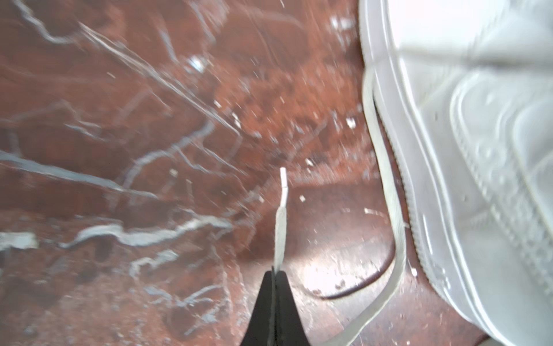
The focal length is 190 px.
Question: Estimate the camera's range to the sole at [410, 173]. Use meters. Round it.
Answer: 0.13

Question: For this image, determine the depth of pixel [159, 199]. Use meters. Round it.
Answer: 0.15

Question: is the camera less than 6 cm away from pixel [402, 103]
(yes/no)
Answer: No.

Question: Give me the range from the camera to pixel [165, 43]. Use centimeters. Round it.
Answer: 15

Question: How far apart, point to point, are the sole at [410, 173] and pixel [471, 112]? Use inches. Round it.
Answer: 2

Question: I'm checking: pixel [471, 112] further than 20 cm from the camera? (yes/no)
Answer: No.

